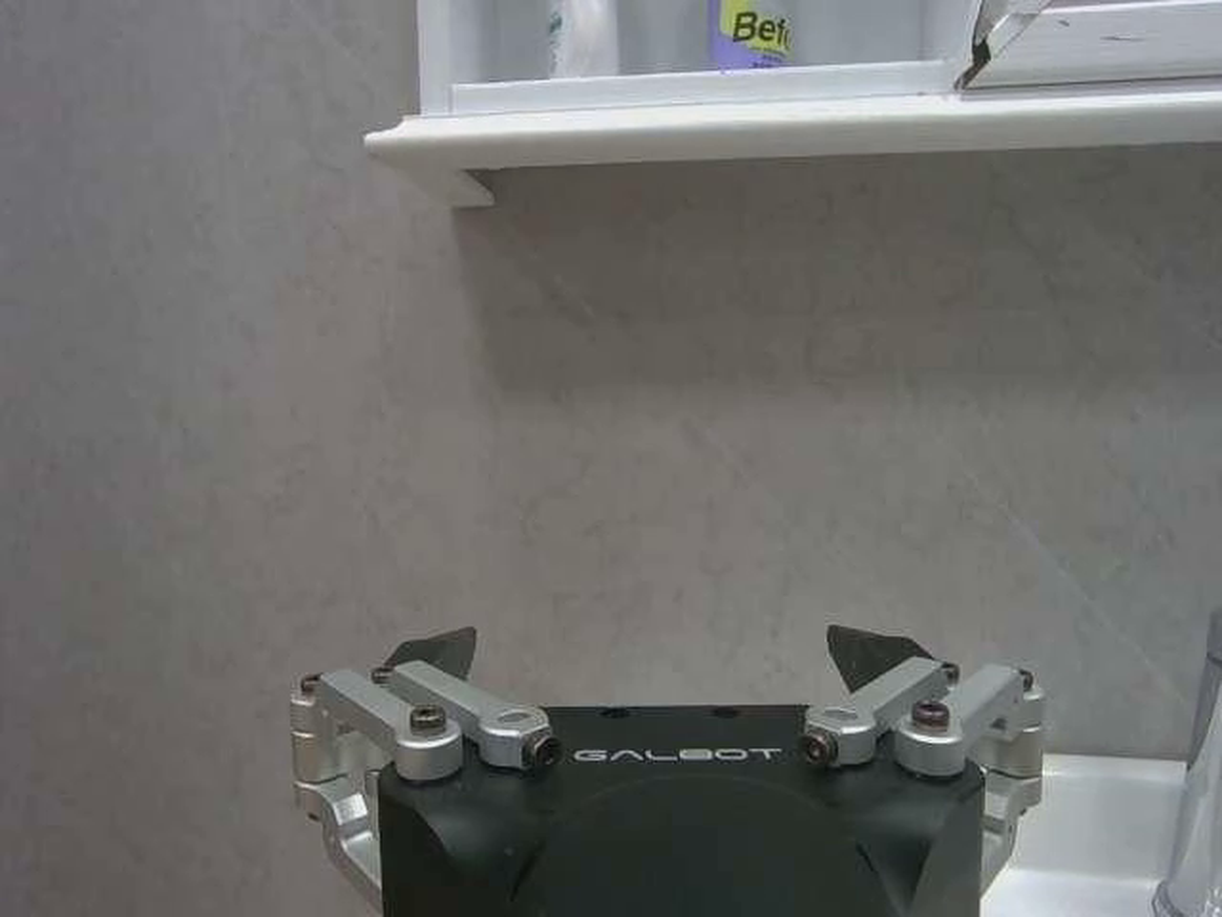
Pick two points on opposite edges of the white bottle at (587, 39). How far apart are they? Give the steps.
Real span ≈ 3.8 cm
Edge pixels: (548, 39), (617, 39)
Apparent span = 617 - 548 = 69 px
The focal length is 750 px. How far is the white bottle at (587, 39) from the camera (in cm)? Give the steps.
Depth = focal length * real span / apparent span = 750 * 3.8 / 69 = 41.3 cm
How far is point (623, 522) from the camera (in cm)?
51.4
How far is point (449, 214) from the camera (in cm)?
50.2
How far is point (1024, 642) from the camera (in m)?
0.489
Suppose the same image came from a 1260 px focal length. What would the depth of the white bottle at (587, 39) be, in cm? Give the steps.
Depth = focal length * real span / apparent span = 1260 * 3.8 / 69 = 69.4 cm
